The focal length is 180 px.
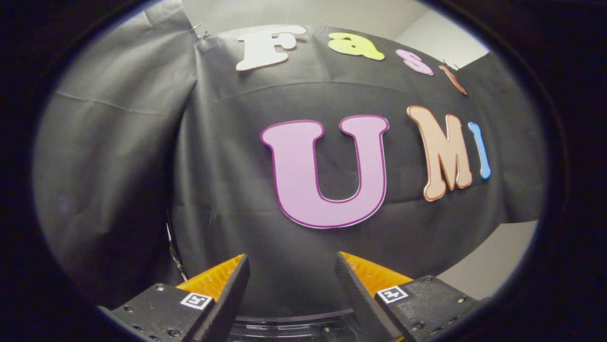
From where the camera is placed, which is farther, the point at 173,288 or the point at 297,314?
the point at 297,314

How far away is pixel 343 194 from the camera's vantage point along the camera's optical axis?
39.4cm

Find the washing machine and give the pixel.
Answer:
[289,338]

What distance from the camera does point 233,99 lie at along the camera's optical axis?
0.434m

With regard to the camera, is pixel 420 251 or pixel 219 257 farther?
pixel 420 251

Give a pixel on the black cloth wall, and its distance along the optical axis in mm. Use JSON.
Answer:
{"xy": [246, 198], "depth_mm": 389}

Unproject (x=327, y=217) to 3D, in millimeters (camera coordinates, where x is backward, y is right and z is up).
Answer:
(-385, 55, -122)

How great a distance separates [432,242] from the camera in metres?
0.380

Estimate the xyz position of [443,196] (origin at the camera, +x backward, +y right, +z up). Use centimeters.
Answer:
(-39.1, 41.6, -7.6)

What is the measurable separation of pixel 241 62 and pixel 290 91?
0.777 ft

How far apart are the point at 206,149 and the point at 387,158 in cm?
45.3

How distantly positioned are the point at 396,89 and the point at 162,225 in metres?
0.752

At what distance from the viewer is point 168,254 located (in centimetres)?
26.7

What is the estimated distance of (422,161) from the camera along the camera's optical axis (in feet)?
1.297

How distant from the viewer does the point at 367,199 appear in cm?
38.8

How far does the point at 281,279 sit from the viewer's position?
1.175ft

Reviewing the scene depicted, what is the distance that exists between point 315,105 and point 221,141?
0.260 metres

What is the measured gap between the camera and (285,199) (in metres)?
0.391

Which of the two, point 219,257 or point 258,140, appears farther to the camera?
point 258,140
